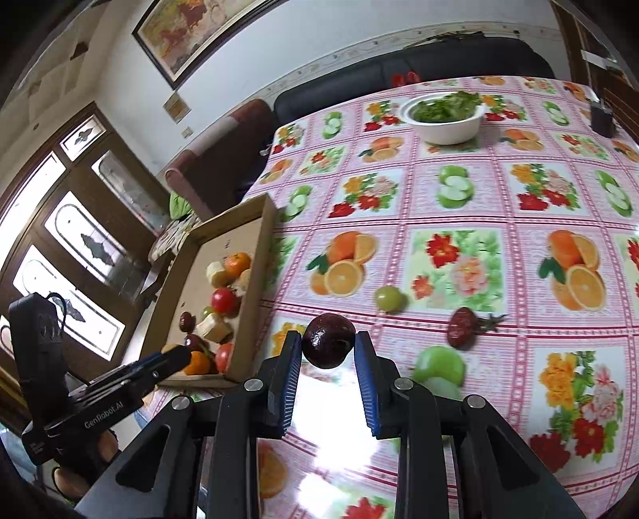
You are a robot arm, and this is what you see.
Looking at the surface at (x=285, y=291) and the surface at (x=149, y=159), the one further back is the surface at (x=149, y=159).
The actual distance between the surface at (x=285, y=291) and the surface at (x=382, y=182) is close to 19.9 cm.
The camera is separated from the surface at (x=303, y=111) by 136.6 cm.
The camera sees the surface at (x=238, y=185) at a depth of 138.6 cm.
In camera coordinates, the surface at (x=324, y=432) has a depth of 16.4 cm.
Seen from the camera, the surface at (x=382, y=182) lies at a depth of 32.1 cm.
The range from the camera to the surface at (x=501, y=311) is 15.8 cm.
